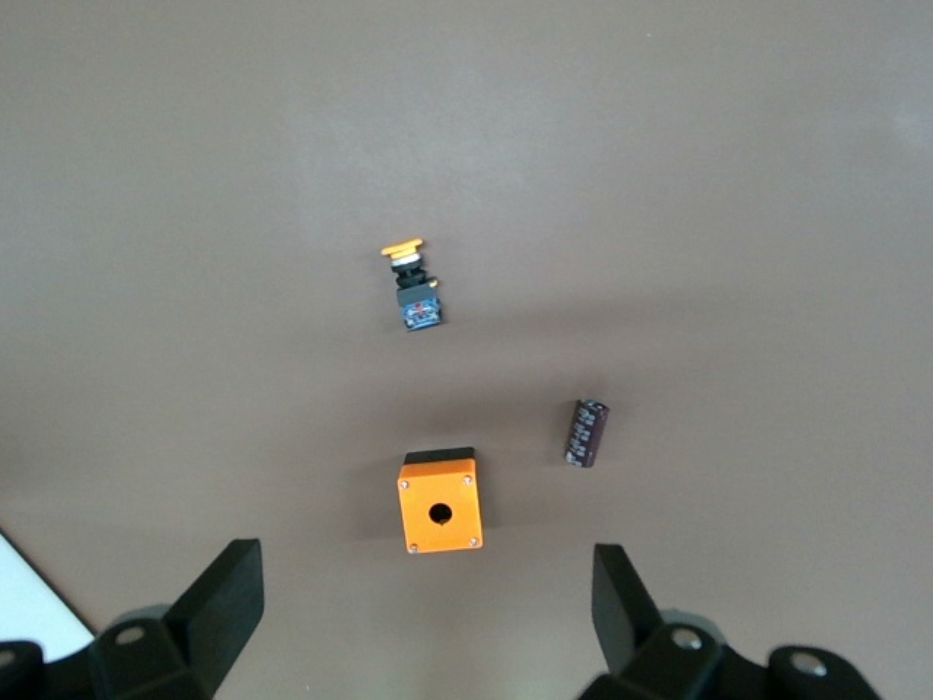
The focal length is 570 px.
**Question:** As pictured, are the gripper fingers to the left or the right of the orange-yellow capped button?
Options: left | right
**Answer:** right

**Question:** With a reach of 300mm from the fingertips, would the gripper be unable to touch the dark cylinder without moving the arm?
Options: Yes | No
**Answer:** Yes

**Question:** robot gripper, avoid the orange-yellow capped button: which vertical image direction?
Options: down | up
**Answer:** down

